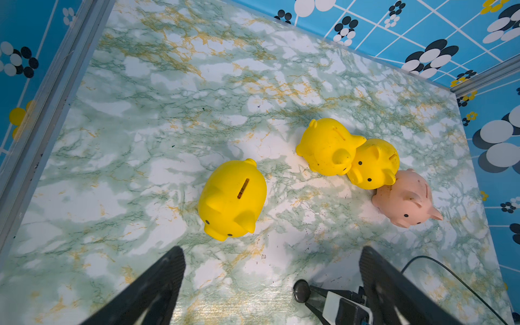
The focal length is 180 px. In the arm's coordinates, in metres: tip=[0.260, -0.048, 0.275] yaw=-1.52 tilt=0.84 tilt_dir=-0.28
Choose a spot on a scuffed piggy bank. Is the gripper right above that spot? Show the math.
Scuffed piggy bank: at (327, 146)
Spot straight below the gripper: (225, 231)
Error right in the picture ≈ 0.177 m
Error up in the picture ≈ 0.134 m
Picture right, in the arm's axes = (cos(yaw), sin(yaw)) = (cos(-1.52), sin(-1.52)) = (0.051, -0.999)
Picture up, in the arm's axes = (-sin(yaw), cos(yaw)) = (0.999, 0.051)
Move = error right × picture right + error up × picture up = 0.177 × (0.051, -0.999) + 0.134 × (0.999, 0.051) = (0.143, -0.170) m
Goal = tip + move = (0.260, -0.048) + (0.143, -0.170) = (0.403, -0.218) m
Distance to move = √(0.143² + (-0.170)²) = 0.222 m
Lined up (within 0.02 m)? 0.222 ≥ 0.02, so no
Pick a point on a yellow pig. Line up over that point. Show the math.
Yellow pig: at (374, 168)
Spot straight below the gripper: (225, 231)
Error right in the picture ≈ 0.287 m
Error up in the picture ≈ 0.103 m
Picture right, in the arm's axes = (cos(yaw), sin(yaw)) = (cos(-1.52), sin(-1.52)) = (0.051, -0.999)
Picture up, in the arm's axes = (-sin(yaw), cos(yaw)) = (0.999, 0.051)
Move = error right × picture right + error up × picture up = 0.287 × (0.051, -0.999) + 0.103 × (0.999, 0.051) = (0.118, -0.281) m
Goal = tip + move = (0.260, -0.048) + (0.118, -0.281) = (0.378, -0.329) m
Distance to move = √(0.118² + (-0.281)²) = 0.305 m
Lined up already (within 0.02 m)? 0.305 ≥ 0.02, so no
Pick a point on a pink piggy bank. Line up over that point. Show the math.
Pink piggy bank: at (401, 200)
Spot straight below the gripper: (225, 231)
Error right in the picture ≈ 0.358 m
Error up in the picture ≈ 0.046 m
Picture right, in the arm's axes = (cos(yaw), sin(yaw)) = (cos(-1.52), sin(-1.52)) = (0.051, -0.999)
Picture up, in the arm's axes = (-sin(yaw), cos(yaw)) = (0.999, 0.051)
Move = error right × picture right + error up × picture up = 0.358 × (0.051, -0.999) + 0.046 × (0.999, 0.051) = (0.064, -0.355) m
Goal = tip + move = (0.260, -0.048) + (0.064, -0.355) = (0.324, -0.403) m
Distance to move = √(0.064² + (-0.355)²) = 0.361 m
Lined up already (within 0.02 m)? 0.361 ≥ 0.02, so no
